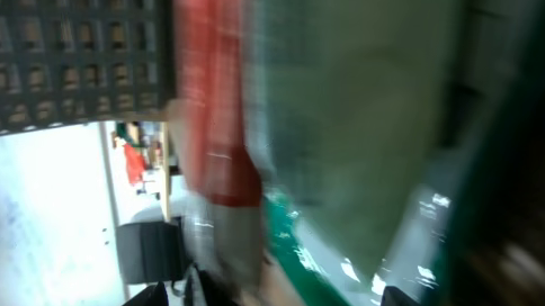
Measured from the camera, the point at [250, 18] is 6.6 centimeters away.
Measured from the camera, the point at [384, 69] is 7.0 centimeters away.
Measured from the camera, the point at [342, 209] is 6.8 centimeters away.
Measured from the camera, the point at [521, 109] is 7.1 centimeters away.
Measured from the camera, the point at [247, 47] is 6.9 centimeters away.
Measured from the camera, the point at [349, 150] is 6.9 centimeters away.
